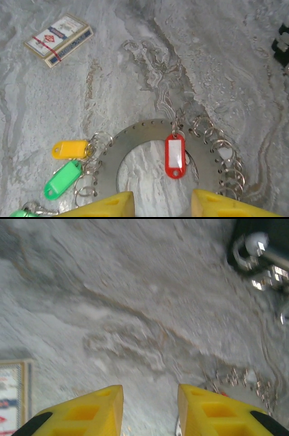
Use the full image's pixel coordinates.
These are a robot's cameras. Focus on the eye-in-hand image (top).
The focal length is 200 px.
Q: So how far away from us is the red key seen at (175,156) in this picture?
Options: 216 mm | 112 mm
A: 216 mm
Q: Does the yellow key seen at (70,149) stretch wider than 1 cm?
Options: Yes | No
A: Yes
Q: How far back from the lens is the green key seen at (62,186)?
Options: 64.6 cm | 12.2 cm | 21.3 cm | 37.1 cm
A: 21.3 cm
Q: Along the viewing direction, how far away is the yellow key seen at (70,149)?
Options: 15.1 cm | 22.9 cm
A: 22.9 cm
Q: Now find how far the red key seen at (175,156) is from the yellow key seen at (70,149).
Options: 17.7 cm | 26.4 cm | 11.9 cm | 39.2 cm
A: 11.9 cm
